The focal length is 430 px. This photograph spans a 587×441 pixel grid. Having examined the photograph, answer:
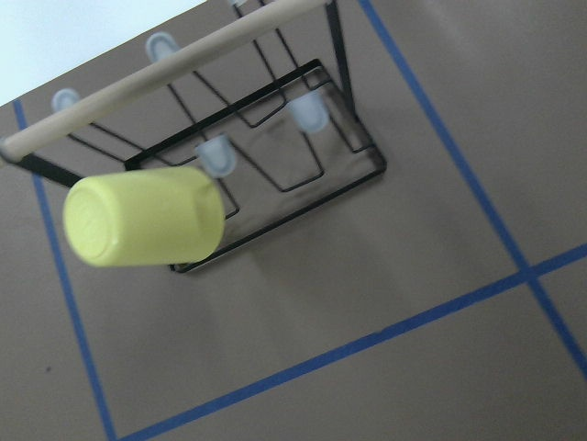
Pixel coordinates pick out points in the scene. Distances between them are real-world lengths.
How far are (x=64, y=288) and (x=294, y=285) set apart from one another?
234 mm

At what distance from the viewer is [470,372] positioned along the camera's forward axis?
34.8 cm

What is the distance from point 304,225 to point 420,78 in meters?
0.182

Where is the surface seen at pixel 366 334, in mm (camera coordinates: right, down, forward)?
(63, 97, 368)

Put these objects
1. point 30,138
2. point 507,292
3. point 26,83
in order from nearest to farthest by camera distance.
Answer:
point 30,138 < point 507,292 < point 26,83

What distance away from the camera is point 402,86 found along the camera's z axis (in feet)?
1.354

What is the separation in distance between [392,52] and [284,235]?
0.211 meters

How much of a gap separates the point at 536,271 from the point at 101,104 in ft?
1.147

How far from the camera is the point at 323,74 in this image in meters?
0.431

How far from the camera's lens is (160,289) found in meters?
0.409

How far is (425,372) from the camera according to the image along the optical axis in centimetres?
35.4

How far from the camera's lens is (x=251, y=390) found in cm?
37.4

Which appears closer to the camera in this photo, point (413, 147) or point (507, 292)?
point (507, 292)

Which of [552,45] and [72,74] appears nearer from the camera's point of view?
[552,45]

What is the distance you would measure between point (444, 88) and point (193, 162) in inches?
10.07

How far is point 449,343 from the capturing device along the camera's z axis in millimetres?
355

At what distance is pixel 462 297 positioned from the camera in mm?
361

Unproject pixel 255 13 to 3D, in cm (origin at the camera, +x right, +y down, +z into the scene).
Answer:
(-2.1, -11.6, 23.7)

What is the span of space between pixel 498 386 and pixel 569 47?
0.313m

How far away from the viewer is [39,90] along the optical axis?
0.490 metres

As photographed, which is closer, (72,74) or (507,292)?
(507,292)

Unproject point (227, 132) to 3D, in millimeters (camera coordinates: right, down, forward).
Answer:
(-67, -91, 435)

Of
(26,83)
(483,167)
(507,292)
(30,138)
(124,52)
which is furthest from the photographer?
(26,83)
